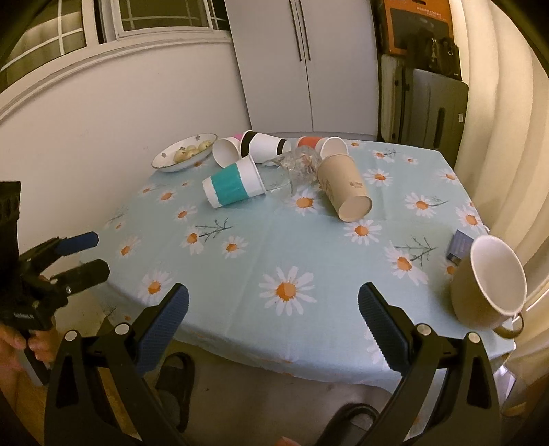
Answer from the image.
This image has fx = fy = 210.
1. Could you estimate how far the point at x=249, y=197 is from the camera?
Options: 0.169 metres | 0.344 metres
0.344 metres
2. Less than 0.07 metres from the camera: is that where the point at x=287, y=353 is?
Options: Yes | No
No
